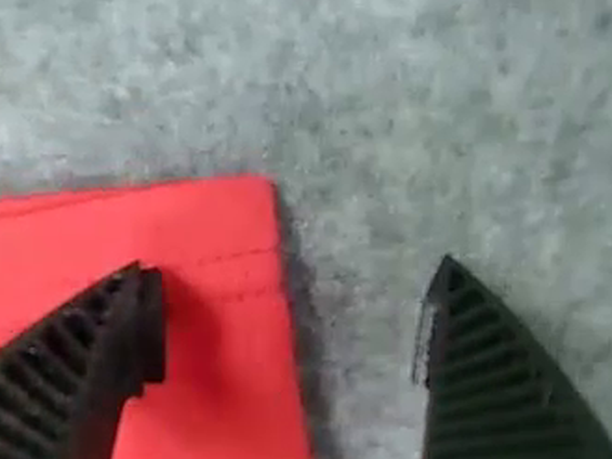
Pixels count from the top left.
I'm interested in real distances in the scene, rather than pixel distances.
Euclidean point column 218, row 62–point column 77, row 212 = 1.2 inches
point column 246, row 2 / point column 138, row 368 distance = 2.2 inches
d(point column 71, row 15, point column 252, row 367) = 2.3 inches
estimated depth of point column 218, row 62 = 4.8 inches
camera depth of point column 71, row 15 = 4.8 inches
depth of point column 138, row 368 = 4.8 inches
